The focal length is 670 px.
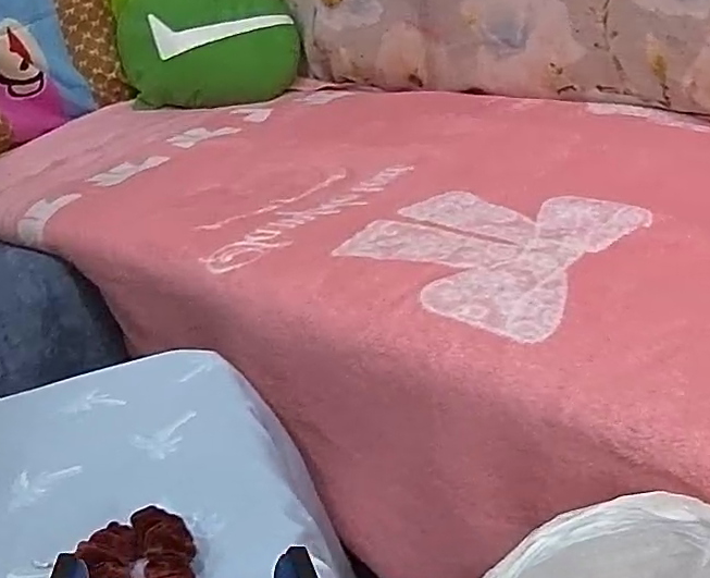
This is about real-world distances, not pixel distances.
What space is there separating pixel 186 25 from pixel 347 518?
101.2cm

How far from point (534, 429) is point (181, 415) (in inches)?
9.89

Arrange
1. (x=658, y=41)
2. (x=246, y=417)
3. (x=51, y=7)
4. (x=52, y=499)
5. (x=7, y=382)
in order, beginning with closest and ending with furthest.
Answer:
(x=52, y=499), (x=246, y=417), (x=7, y=382), (x=658, y=41), (x=51, y=7)

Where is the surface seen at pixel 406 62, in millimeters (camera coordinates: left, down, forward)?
(-108, -409, 1179)

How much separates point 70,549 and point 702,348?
0.437 metres

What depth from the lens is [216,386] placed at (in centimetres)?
50.8

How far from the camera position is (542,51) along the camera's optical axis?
0.993 m

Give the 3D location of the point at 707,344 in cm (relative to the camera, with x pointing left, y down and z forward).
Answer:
(-25.0, 2.6, 42.7)

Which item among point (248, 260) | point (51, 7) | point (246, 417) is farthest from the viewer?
point (51, 7)

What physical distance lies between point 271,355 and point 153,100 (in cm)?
88.4

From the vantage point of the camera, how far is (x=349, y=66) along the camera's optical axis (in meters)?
1.244

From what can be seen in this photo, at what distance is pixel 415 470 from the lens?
48.5cm

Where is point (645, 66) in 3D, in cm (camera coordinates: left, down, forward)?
(-44.1, -33.5, 89.7)

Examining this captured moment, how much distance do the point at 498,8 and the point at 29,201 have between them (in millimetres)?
769

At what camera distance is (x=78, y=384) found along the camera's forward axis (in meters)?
0.527

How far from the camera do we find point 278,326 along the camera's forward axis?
53.8cm

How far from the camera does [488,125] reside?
0.894 meters

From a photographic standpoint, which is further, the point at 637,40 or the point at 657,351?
the point at 637,40

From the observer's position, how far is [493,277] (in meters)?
0.521

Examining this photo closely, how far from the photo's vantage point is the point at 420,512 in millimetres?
491

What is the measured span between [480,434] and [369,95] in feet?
2.676

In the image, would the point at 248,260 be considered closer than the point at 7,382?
Yes

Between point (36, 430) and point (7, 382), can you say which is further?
point (7, 382)
